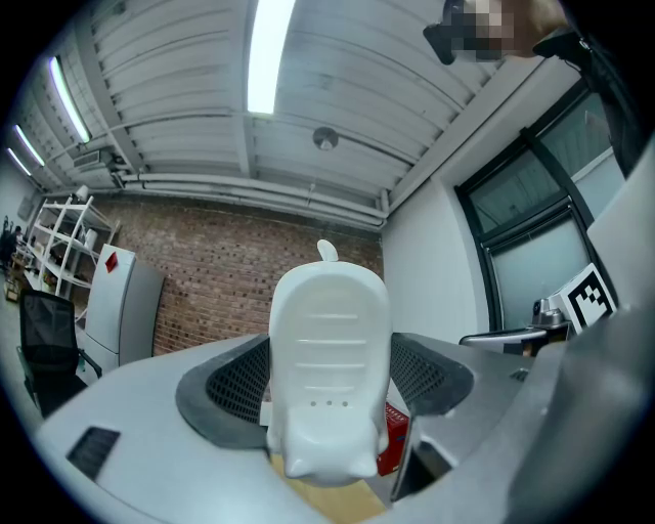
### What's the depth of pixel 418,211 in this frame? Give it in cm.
149.9 cm

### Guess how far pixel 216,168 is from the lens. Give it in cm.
149.4 cm

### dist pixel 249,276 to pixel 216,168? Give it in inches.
56.5 in

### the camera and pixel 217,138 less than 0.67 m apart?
no

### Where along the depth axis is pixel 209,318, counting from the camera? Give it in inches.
47.3 in

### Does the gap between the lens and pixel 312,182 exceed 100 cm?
yes

